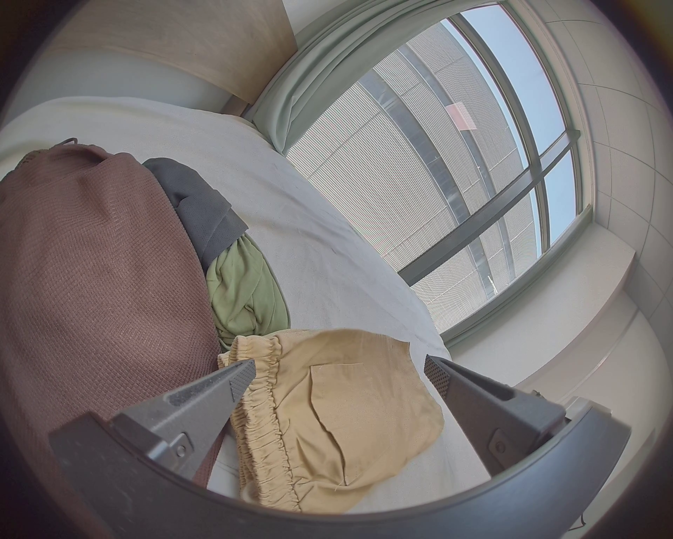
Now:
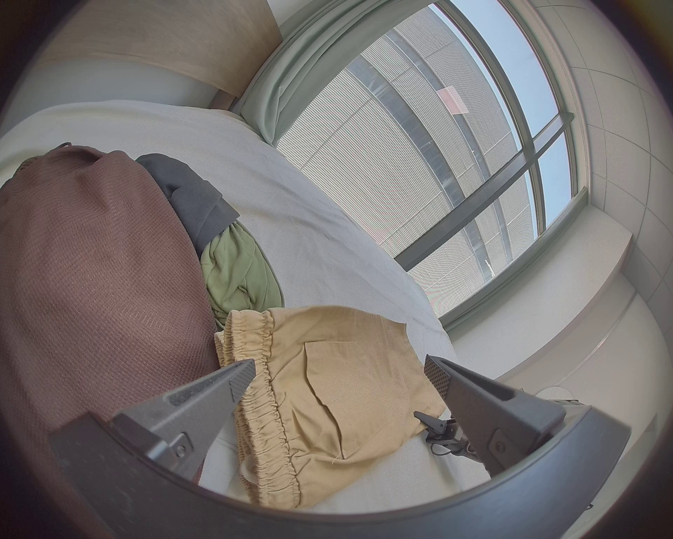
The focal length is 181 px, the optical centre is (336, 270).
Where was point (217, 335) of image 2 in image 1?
[220, 357]
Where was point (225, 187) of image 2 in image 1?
[234, 197]
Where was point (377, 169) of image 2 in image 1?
[385, 183]
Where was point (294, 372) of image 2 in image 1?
[299, 397]
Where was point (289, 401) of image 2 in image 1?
[293, 428]
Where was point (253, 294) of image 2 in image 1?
[260, 314]
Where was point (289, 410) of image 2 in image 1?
[293, 438]
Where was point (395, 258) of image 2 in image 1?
[399, 272]
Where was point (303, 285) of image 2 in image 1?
[309, 301]
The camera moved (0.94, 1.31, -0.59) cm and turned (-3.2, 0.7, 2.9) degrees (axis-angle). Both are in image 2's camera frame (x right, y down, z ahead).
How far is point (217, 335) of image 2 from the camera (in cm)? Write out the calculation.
Match in image 1: (220, 357)
Lens distortion: too large to triangulate
Depth ≈ 12.6 cm
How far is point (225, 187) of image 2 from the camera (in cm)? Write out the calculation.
Match in image 1: (234, 197)
Lens distortion: too large to triangulate
Depth ≈ 27.9 cm
